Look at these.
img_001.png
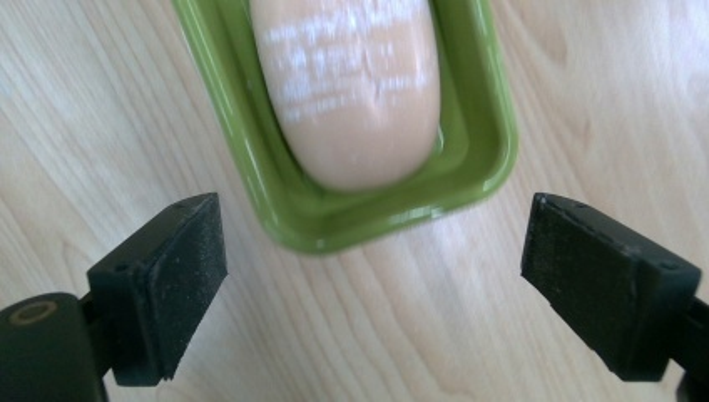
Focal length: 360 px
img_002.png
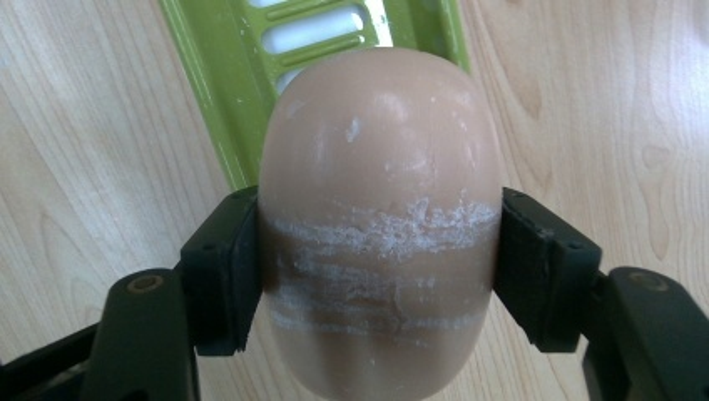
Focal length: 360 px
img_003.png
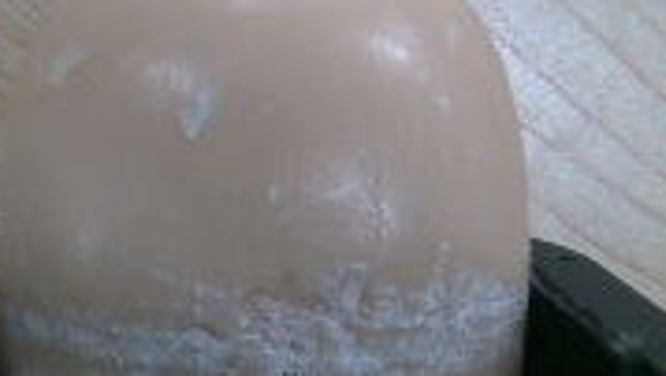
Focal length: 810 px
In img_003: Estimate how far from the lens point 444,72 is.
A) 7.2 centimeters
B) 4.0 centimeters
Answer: A)
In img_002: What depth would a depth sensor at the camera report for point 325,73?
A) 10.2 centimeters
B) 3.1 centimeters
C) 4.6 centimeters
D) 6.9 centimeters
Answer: D)
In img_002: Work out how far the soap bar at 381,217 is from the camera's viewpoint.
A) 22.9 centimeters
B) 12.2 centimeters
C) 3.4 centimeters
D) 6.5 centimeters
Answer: D)
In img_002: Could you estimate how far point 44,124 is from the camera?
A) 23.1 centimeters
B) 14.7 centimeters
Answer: B)
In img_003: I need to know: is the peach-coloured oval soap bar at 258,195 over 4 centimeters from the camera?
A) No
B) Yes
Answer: B)
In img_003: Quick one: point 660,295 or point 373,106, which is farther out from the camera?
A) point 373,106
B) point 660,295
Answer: B)
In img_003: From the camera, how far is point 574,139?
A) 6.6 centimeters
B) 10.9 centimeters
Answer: B)
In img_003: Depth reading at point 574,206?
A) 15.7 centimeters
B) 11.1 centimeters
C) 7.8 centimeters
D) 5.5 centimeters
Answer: B)
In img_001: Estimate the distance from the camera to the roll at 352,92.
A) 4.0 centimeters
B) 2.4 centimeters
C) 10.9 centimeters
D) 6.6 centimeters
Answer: C)
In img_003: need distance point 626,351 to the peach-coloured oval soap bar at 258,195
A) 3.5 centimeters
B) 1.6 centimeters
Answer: A)
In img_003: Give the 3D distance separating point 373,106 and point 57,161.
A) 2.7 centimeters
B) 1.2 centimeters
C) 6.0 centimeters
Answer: A)
